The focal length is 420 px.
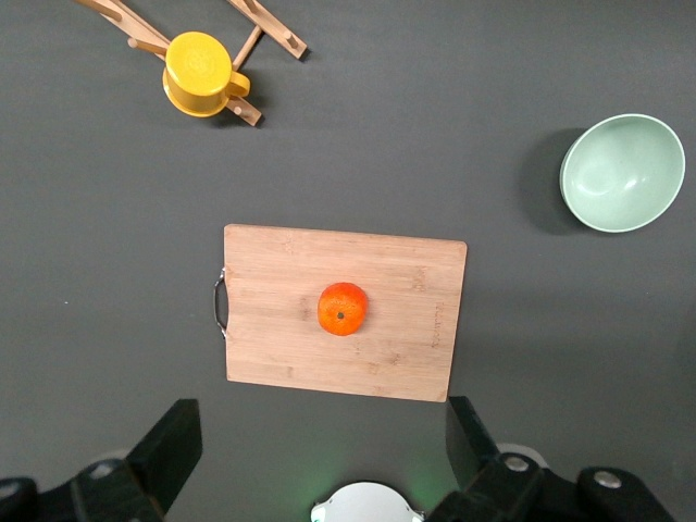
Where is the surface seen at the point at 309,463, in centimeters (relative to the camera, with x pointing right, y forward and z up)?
(-6.7, 67.0, -31.7)

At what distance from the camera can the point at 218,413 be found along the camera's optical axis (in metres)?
0.66

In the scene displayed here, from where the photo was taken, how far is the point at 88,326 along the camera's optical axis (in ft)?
2.11

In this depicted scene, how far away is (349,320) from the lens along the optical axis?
1.764ft

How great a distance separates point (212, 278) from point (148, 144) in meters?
0.20

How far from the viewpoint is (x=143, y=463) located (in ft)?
0.37

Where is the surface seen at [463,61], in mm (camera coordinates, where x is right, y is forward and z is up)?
(139, 516, 252)

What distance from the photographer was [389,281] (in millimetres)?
578

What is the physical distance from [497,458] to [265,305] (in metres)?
0.52

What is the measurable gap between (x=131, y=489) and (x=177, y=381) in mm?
614

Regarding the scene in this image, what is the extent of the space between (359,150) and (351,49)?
123 mm

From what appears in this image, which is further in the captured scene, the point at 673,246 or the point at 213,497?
the point at 213,497

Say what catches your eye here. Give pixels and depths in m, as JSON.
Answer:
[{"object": "board", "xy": [326, 364], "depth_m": 0.616}]

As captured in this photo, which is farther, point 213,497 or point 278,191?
point 213,497

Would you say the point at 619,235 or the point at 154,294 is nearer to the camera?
the point at 619,235

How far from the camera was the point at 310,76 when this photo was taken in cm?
53.4

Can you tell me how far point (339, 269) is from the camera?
580mm

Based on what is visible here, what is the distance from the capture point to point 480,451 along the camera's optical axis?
11.5 cm
